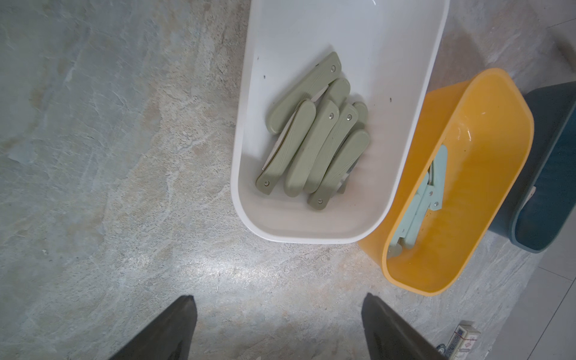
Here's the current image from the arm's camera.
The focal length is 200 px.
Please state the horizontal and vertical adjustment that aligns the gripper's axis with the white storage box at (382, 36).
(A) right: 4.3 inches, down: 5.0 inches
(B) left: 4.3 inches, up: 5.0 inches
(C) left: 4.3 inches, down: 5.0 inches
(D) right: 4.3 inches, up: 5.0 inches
D
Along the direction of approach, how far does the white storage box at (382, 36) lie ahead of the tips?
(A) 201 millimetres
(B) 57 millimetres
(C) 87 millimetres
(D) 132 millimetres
A
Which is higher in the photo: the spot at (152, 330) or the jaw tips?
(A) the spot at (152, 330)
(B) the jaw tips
B
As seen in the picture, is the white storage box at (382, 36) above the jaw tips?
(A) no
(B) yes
B
